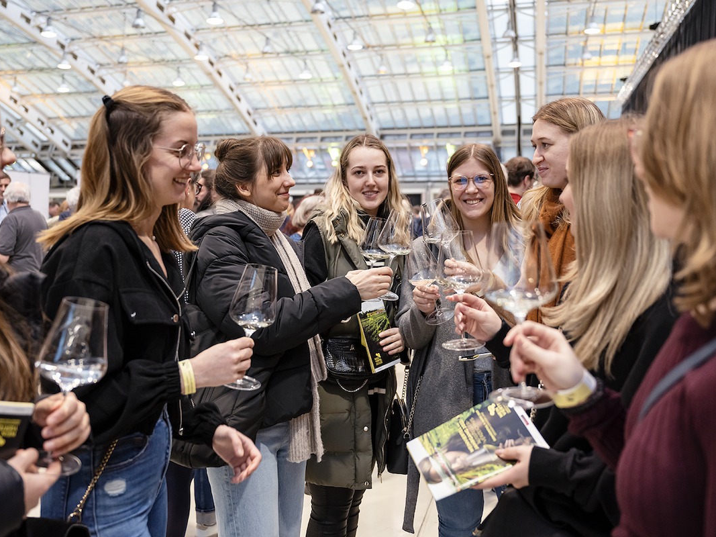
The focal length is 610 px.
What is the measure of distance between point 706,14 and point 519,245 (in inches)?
329

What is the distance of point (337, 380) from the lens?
2658 millimetres

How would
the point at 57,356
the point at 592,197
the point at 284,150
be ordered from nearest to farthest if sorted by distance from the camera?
the point at 57,356 < the point at 592,197 < the point at 284,150

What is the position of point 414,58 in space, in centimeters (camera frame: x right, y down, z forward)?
(187, -697, 2037)

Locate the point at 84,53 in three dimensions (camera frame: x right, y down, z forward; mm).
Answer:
(-10073, -7912, 22508)

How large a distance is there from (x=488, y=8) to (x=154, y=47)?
11620 millimetres

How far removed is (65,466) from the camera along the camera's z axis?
49.0 inches

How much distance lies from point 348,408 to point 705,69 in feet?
6.79

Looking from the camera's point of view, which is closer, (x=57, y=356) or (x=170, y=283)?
(x=57, y=356)

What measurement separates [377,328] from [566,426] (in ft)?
3.99

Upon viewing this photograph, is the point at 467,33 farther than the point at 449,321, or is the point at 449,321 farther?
the point at 467,33

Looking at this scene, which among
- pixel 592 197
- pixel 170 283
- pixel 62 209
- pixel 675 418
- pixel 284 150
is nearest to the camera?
pixel 675 418

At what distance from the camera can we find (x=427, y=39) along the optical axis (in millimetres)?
18024

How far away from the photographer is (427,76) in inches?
823

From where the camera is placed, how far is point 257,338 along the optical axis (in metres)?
2.10

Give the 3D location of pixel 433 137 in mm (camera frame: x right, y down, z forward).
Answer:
(2864, -5000, 23371)

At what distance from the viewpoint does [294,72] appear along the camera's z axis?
867 inches

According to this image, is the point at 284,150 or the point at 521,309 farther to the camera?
the point at 284,150

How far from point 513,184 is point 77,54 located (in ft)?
69.4

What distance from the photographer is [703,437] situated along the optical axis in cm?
86

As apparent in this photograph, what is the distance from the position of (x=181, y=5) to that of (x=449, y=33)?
8.05 metres

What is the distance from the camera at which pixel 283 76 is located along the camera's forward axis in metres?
22.4

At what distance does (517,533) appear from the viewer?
1.43m
